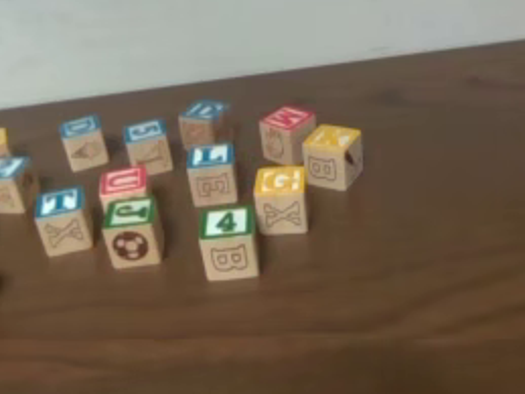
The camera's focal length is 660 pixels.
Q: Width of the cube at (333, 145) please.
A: ~0.037 m
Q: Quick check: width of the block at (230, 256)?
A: ~0.030 m
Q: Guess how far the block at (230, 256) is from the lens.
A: ~0.370 m
